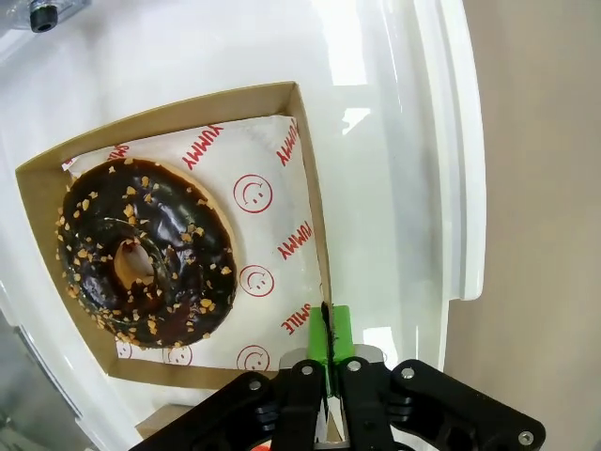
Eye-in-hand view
how far is it the card box at (159, 126) to point (534, 429)
[cm] Return JSON. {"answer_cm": 17.1}
What's the distance from my viewpoint to the card box at (159, 126)? [cm] Return JSON. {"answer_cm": 13.2}
How far is the chocolate donut at (146, 250) from me, looking through this camera? [cm] Return JSON. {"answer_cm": 13.3}
